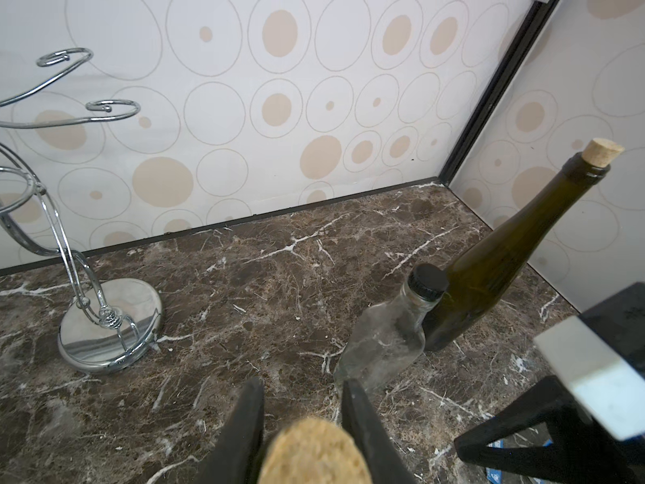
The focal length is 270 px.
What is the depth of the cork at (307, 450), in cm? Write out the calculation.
Physical size ~ 2.2 cm
Opposite edges: (267, 450), (358, 450)
Size in pixels = 358 - 267 = 91 px
Distance = focal length * physical size / size in pixels = 270 * 2.2 / 91 = 6.5 cm
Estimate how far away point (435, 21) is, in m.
0.501
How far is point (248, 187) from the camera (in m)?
0.598
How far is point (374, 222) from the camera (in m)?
0.644
